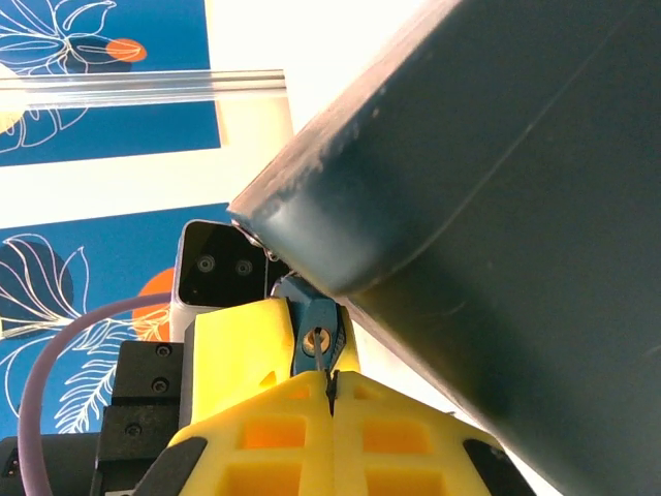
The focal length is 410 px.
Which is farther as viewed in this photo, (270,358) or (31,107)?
(31,107)

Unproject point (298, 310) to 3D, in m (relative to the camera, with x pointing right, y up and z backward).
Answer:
(-0.008, -0.017, -0.109)

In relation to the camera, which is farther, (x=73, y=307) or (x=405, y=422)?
(x=73, y=307)

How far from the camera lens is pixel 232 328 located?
0.374 feet

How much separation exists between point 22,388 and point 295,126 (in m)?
0.610

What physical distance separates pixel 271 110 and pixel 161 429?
73.0 cm

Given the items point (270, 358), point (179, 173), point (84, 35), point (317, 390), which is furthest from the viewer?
point (179, 173)

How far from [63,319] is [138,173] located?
278 mm

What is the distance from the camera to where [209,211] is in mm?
742

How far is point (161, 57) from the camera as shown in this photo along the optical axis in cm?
69.0

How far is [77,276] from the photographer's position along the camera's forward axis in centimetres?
67.8

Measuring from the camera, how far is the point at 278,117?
796 millimetres

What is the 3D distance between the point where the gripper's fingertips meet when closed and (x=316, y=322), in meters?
0.019

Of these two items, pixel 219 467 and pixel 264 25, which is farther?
pixel 264 25

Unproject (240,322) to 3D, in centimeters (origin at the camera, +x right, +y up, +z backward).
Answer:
(-2.5, -2.1, -11.4)

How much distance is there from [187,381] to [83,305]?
2.154ft

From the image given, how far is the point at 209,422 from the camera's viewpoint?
6.9cm

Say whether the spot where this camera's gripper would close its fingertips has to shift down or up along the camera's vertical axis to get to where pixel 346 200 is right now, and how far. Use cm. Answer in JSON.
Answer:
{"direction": "up", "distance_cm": 4.0}

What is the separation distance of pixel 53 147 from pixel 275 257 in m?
0.696

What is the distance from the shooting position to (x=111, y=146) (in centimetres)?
72.3

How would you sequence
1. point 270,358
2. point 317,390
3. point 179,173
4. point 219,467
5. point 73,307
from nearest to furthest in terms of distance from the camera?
1. point 219,467
2. point 317,390
3. point 270,358
4. point 73,307
5. point 179,173

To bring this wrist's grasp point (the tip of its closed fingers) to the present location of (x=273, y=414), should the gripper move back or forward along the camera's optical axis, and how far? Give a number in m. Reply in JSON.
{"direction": "back", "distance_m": 0.022}

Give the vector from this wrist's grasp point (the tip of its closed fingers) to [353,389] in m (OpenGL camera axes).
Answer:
(0.004, 0.005, 0.012)

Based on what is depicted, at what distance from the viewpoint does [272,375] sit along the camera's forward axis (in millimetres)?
104

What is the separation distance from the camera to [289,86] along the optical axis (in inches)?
27.66

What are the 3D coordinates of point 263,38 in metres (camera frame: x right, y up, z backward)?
(-0.110, 0.356, -0.687)

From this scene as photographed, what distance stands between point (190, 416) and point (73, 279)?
26.78 inches
